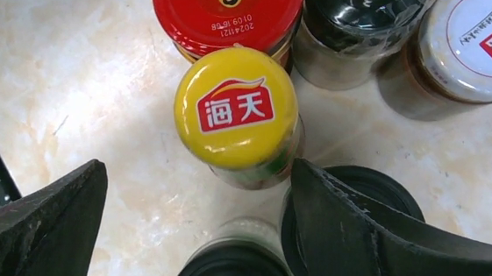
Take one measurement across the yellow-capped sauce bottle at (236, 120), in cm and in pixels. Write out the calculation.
Real span ≈ 3.2 cm
Edge pixels: (179, 135), (297, 105)
Span in the image = sqrt((297 - 179)^2 + (135 - 105)^2) = 122 px
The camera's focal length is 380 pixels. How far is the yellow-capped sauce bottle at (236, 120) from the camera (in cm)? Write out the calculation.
Depth = focal length * real span / span in the image = 380 * 3.2 / 122 = 10.0 cm
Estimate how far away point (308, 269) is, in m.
0.126
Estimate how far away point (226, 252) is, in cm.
17.3
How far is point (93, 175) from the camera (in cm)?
12.8
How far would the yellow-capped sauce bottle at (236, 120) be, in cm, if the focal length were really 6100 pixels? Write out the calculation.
Depth = focal length * real span / span in the image = 6100 * 3.2 / 122 = 160.0 cm
